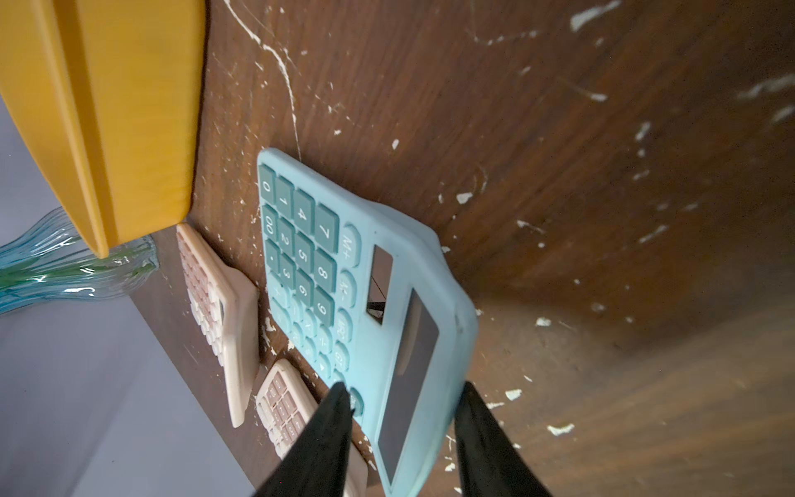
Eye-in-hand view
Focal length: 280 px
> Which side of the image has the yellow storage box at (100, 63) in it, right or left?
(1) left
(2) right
(1)
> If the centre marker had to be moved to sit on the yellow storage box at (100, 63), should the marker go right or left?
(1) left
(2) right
(1)
